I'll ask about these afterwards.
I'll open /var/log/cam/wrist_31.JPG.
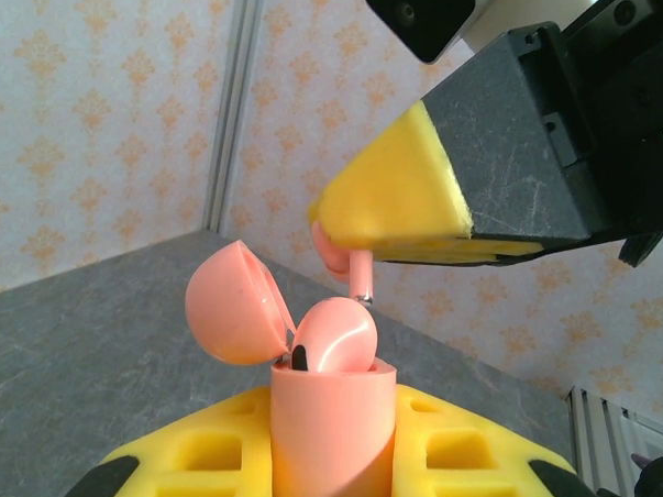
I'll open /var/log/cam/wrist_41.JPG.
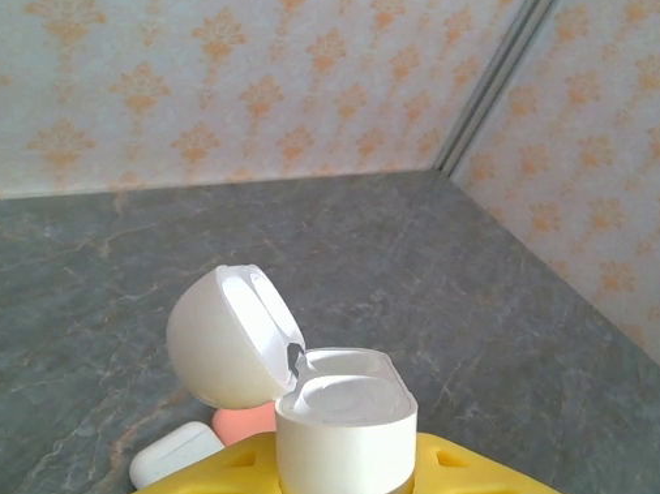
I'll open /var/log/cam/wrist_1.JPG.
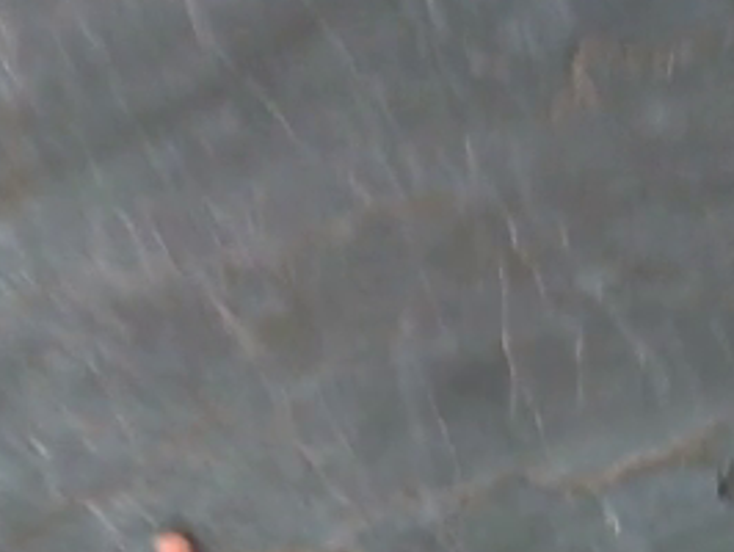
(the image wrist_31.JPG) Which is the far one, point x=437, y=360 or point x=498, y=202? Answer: Point x=437, y=360.
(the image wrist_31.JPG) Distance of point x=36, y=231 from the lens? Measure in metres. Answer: 0.580m.
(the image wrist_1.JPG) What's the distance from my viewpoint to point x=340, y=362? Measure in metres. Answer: 0.195m.
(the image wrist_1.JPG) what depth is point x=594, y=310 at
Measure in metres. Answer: 0.194m.
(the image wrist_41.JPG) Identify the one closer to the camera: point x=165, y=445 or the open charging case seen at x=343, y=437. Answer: The open charging case seen at x=343, y=437.
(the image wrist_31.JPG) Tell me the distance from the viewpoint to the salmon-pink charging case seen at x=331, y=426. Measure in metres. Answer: 0.062m.
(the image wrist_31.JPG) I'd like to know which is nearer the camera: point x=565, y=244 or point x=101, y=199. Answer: Point x=565, y=244.
